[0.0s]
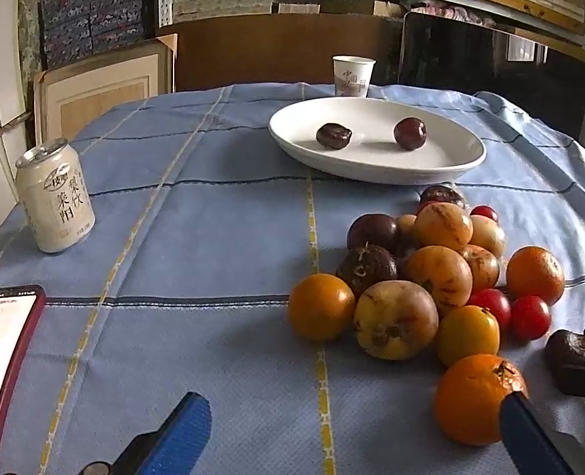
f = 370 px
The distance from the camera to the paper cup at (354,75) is 57.2 cm.
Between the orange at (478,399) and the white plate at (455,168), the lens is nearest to the orange.
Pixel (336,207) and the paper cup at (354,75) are 35.5 cm apart.
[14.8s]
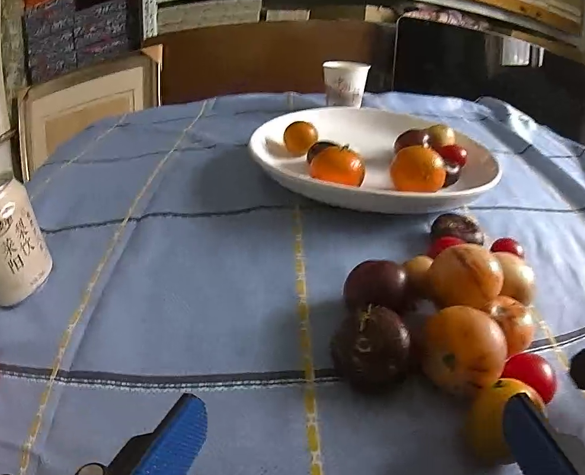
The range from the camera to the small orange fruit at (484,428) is 11.6 cm.
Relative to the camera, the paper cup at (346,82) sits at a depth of 52.1 cm.
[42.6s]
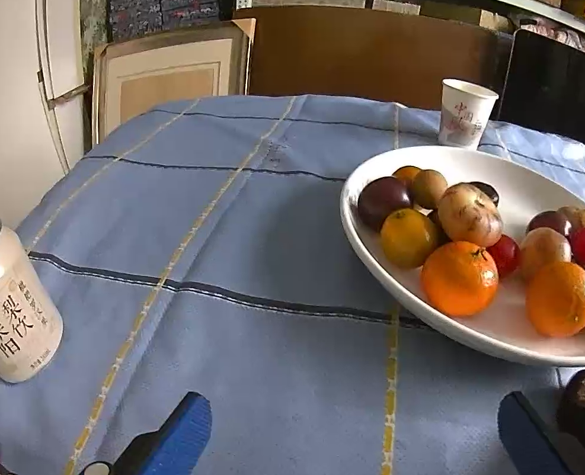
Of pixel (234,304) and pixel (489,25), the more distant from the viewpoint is pixel (489,25).
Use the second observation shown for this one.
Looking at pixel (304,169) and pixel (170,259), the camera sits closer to pixel (170,259).
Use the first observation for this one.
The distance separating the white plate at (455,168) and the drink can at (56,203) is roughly 35.8 cm.
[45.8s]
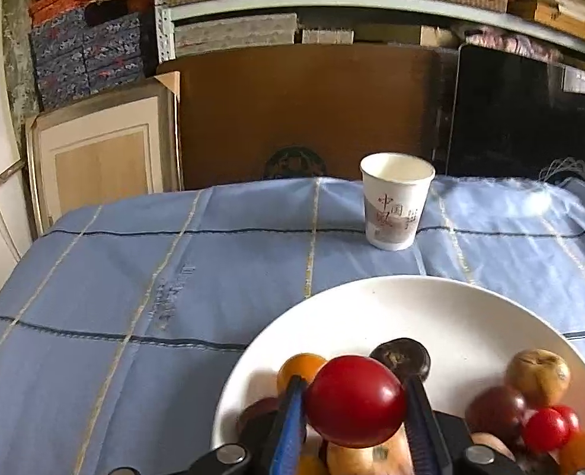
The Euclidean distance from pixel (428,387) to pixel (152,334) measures 22.7 cm.
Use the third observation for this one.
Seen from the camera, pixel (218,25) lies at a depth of 111.1 cm.
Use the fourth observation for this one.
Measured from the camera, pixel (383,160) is 36.9 cm away.
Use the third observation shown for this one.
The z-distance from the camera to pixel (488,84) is 107.0 cm.
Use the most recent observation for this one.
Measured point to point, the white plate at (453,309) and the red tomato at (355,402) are 19.4 cm apart.
